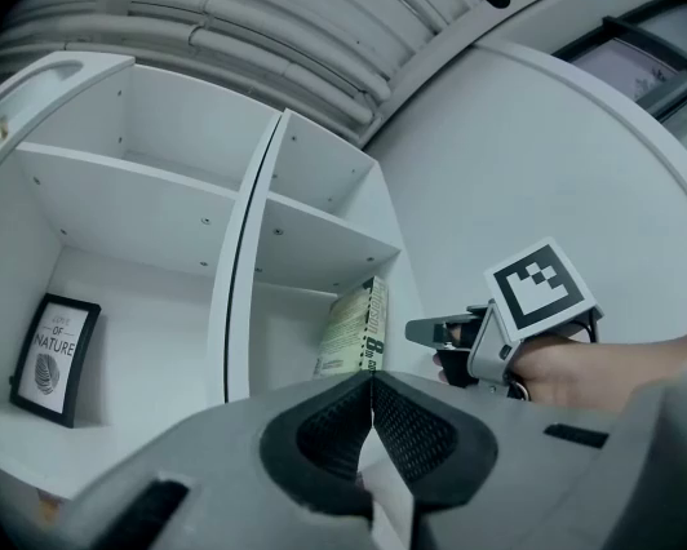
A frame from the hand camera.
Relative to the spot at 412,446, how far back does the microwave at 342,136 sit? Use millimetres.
Not found
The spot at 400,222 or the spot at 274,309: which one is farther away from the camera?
spot at 400,222
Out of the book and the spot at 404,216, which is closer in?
book
